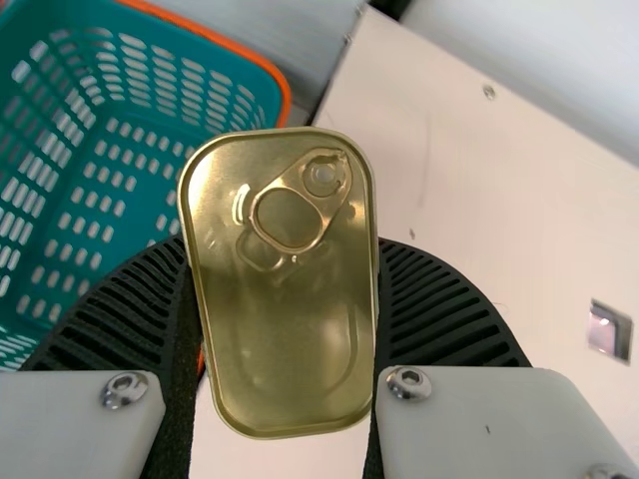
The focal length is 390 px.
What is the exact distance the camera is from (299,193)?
10.7 centimetres

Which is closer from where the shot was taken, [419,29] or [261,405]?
[261,405]

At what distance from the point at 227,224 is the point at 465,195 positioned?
357 mm

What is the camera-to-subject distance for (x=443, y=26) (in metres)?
0.457

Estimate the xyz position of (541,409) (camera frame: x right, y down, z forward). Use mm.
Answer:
(36, 29, 62)

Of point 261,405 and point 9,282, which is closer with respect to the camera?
point 261,405

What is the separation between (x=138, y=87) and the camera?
48.5 centimetres

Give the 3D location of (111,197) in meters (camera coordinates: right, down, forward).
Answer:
(-0.258, -0.045, 0.479)

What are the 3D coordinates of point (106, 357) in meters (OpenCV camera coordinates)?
(-0.045, 0.026, 0.081)

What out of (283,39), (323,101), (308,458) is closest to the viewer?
(308,458)

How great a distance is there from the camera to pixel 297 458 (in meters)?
0.308

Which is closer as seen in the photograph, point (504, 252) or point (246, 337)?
point (246, 337)

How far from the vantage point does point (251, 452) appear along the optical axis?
0.299 metres

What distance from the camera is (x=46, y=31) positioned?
0.376m

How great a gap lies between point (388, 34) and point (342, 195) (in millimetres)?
393

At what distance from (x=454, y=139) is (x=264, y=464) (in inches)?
14.30

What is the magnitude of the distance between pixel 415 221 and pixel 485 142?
0.452 feet

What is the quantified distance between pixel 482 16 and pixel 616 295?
0.354 metres

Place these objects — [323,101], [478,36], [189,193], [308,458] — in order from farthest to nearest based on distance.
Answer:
[478,36], [323,101], [308,458], [189,193]

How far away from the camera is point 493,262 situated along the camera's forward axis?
1.328 feet

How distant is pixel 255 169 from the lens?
4.17 inches

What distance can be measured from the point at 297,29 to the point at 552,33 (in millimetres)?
313

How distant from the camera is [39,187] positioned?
0.437 m
